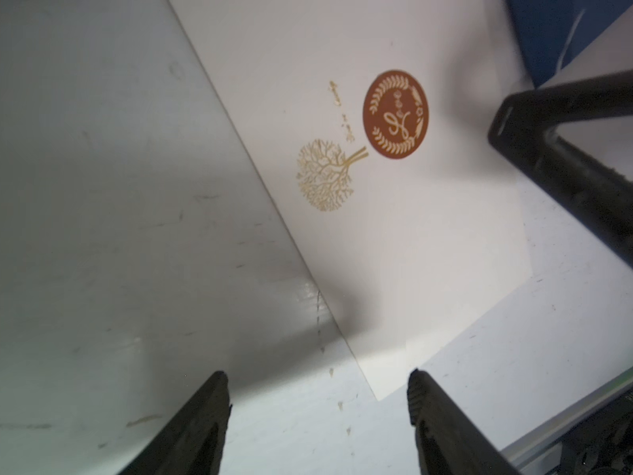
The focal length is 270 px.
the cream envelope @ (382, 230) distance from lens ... 4.3 inches
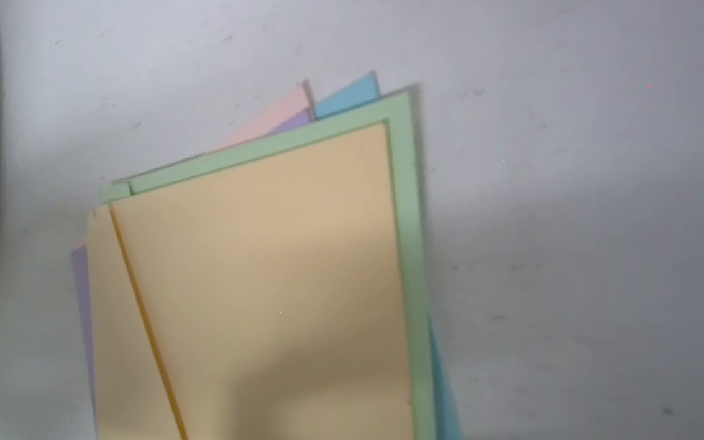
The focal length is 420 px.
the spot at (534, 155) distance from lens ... 3.6 inches
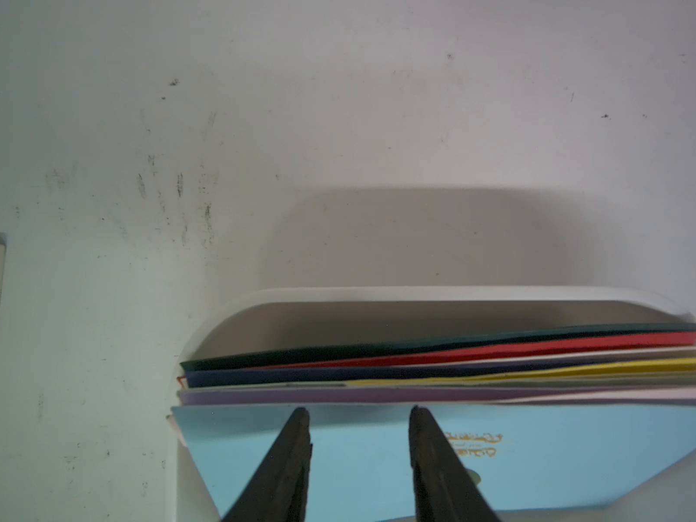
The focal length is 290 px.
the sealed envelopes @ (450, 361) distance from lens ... 4.8 inches
